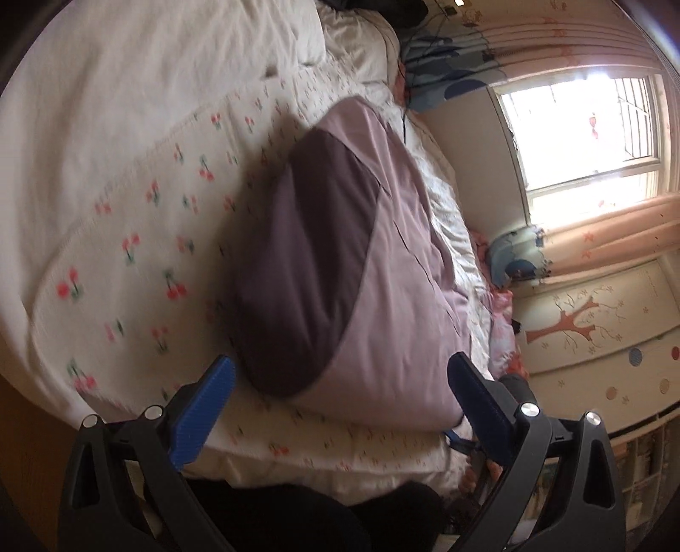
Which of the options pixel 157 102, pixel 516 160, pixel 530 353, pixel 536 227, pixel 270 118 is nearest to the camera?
pixel 157 102

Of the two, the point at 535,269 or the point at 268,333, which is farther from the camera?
the point at 535,269

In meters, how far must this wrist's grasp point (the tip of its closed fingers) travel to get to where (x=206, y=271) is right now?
0.091

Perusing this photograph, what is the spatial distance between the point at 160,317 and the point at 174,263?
0.099ft

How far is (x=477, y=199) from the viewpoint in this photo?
1.209m

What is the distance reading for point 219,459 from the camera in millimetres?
127

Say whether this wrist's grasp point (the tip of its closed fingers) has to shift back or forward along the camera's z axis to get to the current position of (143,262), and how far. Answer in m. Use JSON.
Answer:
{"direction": "back", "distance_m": 0.030}

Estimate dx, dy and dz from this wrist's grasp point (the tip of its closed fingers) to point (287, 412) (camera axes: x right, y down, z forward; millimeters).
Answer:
(-42, 65, 53)

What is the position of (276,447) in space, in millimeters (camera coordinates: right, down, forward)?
(-48, 124, 166)

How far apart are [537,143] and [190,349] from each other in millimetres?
1622

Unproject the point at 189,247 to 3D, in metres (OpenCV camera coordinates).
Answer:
(-0.086, -0.021, 0.131)

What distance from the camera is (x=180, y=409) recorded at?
67 millimetres

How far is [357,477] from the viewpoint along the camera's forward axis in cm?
24.7

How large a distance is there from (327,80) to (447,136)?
0.814m

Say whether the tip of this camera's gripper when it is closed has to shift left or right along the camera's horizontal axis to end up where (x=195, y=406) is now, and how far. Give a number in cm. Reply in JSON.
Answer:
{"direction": "left", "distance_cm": 4.9}

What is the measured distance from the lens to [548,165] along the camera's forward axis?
1013 mm

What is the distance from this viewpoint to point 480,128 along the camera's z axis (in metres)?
0.908

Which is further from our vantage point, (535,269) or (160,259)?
(535,269)

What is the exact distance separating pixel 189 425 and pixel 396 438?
32.2 centimetres

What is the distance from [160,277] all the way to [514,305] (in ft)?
7.174

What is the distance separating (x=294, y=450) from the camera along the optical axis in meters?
0.179

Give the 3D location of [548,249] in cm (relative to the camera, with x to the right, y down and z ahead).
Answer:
(123.3, -20.5, 118.3)

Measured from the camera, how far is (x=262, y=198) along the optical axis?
0.654 feet

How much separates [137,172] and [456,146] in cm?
126.5

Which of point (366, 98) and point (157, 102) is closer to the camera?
point (157, 102)

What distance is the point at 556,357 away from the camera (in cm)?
133.1

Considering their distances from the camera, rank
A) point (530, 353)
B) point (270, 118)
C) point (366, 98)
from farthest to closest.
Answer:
point (530, 353)
point (366, 98)
point (270, 118)
